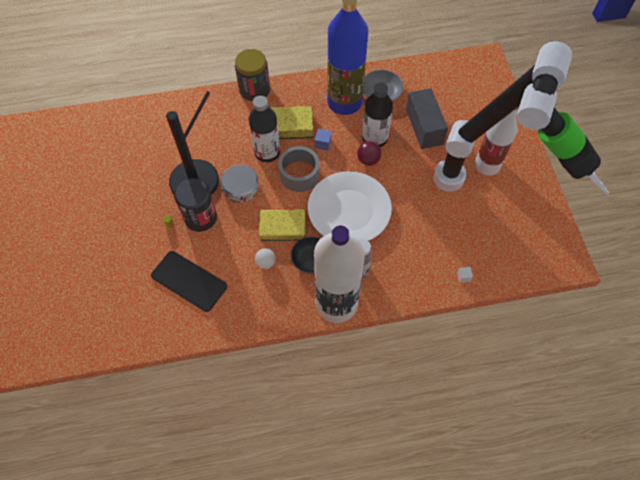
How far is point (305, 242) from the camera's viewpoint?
1.333 meters

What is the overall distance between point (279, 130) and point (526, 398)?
1.210 metres

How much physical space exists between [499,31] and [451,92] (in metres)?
1.384

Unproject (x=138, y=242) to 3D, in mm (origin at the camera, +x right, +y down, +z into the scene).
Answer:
(-397, 5, 1349)

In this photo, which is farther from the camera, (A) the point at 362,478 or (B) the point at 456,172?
(A) the point at 362,478

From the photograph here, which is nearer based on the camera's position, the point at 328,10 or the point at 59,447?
the point at 59,447

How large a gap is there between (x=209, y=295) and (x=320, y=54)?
1.671 metres

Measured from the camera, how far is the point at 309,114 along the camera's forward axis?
1462 millimetres

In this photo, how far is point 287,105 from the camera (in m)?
1.519

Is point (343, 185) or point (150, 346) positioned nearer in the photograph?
point (150, 346)

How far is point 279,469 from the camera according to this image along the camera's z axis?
6.216 ft

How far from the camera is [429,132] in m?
1.401

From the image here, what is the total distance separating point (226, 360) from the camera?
2051mm

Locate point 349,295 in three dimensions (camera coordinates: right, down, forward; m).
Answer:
(0.055, 0.103, 1.143)

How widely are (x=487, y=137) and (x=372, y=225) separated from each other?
31.1 cm

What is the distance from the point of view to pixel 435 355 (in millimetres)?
2055

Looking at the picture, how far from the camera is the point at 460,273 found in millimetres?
1288

